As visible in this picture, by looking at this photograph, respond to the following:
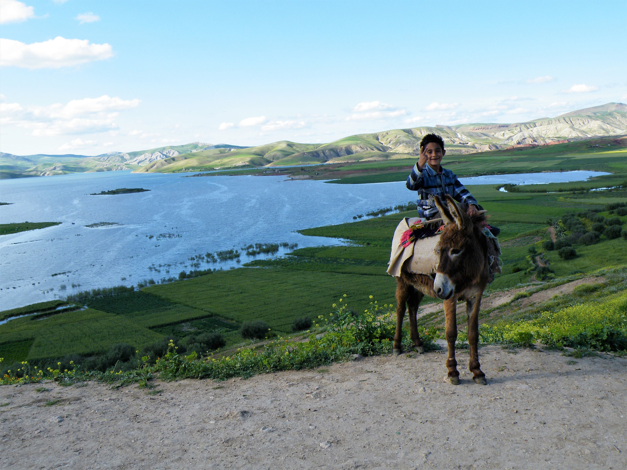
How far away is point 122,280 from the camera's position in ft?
183

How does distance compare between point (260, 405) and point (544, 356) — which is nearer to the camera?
point (260, 405)

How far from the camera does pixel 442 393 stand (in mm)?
7027

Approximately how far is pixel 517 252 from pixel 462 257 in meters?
47.9

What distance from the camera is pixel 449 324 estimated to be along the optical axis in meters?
7.22

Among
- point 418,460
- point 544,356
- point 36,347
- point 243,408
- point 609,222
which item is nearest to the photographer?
point 418,460

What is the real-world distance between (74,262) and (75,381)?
217 feet

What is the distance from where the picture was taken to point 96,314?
43.9 meters

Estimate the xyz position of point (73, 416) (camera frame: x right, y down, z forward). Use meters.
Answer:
(-4.12, 3.11, 7.09)

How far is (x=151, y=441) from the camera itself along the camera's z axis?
6.07m

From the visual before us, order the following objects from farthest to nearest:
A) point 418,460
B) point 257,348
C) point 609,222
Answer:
point 609,222
point 257,348
point 418,460

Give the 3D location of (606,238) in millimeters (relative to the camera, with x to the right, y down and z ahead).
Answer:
(30740, 370, 43438)

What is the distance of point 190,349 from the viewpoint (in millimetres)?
29922

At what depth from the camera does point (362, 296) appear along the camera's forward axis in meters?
42.2

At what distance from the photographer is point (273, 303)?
42531 millimetres

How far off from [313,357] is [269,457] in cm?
384

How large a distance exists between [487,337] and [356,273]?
139ft

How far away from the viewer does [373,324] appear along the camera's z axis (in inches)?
403

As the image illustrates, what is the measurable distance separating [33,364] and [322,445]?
34.4m

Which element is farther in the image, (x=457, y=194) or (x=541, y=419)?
(x=457, y=194)

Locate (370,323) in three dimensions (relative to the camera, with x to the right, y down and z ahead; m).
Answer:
(1.42, 2.19, 10.23)

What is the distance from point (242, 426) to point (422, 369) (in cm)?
377

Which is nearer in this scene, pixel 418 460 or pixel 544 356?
pixel 418 460
